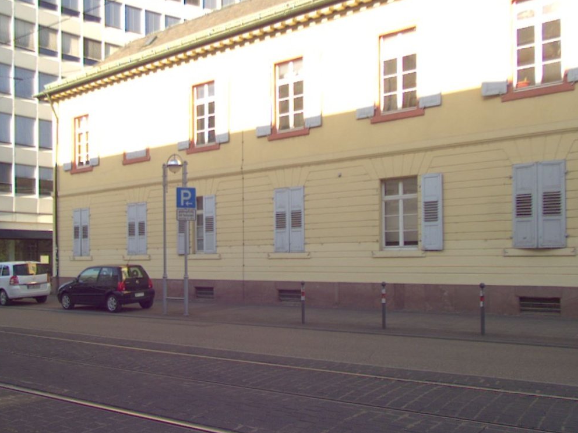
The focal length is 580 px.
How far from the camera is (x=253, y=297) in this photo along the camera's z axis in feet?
63.2

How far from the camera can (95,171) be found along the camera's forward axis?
23.8 metres

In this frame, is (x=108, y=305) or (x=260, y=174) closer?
(x=108, y=305)

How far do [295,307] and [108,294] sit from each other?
579 cm

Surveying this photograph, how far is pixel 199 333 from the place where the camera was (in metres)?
12.6

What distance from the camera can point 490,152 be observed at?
15.8 m

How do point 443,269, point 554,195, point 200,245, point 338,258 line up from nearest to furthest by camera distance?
point 554,195 < point 443,269 < point 338,258 < point 200,245

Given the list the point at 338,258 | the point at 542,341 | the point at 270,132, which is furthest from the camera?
the point at 270,132

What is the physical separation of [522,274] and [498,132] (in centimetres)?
347

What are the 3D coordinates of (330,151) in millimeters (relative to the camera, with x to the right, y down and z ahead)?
(1201, -1894, 18097)

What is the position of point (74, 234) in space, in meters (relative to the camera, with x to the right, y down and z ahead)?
(-9.35, 0.74, 24.42)

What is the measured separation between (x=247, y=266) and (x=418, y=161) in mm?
6384

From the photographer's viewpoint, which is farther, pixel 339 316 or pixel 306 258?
pixel 306 258

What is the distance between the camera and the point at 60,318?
53.4ft

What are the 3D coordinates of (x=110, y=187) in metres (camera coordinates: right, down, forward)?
(-7.34, -1.19, 23.21)

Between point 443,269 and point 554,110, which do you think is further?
point 443,269

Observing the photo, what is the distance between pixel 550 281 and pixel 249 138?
978 cm

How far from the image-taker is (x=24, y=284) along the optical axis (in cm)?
2005

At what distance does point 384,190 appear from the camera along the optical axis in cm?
1735

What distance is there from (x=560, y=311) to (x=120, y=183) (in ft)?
52.3

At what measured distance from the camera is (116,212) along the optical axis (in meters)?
23.1

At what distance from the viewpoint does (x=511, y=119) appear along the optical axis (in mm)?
15548

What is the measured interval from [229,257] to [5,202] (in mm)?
23297
